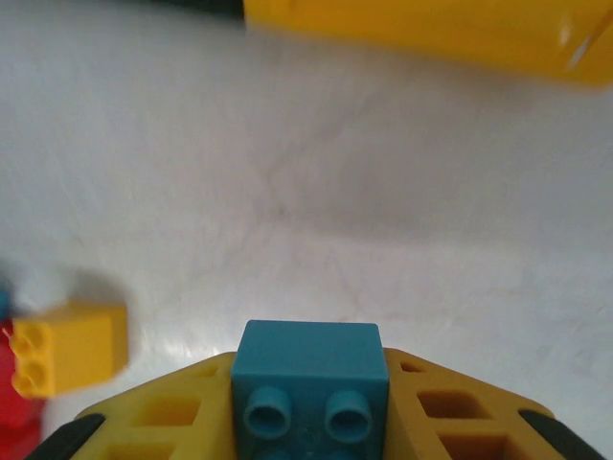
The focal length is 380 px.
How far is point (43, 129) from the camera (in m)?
0.170
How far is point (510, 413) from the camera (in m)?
0.061
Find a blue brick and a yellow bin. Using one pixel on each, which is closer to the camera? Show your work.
Blue brick: pixel (308, 359), depth: about 7.7 cm
Yellow bin: pixel (431, 33), depth: about 11.6 cm
Comparison: 7.7 < 11.6
Closer: blue brick
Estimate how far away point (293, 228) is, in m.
0.163
